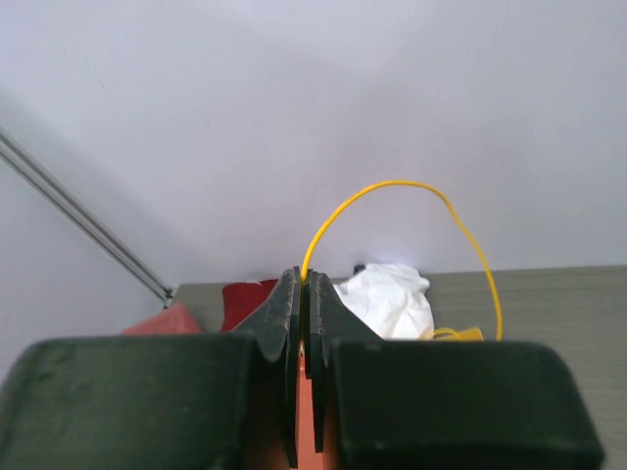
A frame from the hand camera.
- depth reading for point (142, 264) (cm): 88.4
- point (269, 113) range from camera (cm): 51.2
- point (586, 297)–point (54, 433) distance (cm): 69.7
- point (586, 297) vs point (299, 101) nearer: point (299, 101)
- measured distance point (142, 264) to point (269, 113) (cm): 55.4
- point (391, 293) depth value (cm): 62.3
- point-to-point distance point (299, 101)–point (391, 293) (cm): 33.0
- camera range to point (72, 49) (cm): 50.0
